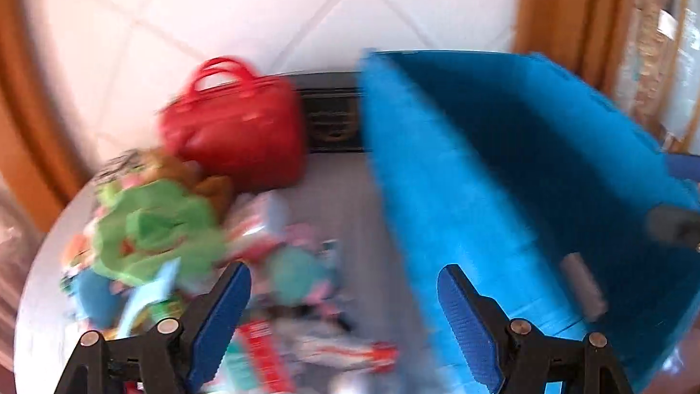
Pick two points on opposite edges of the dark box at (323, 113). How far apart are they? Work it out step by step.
Actual size ≈ 19.3 cm
Endpoints: (321, 72), (325, 152)
Size in the image = √((325 − 321)² + (152 − 72)²) = 80 px
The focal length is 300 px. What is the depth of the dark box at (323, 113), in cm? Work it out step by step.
Depth = focal length × actual size ÷ size in the image = 300 × 19.3 ÷ 80 = 72.4 cm
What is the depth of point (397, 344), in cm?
39.1
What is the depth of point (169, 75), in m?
0.613
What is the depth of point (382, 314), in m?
0.428
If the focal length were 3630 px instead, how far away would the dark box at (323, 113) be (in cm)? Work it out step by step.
Depth = focal length × actual size ÷ size in the image = 3630 × 19.3 ÷ 80 = 875.7 cm
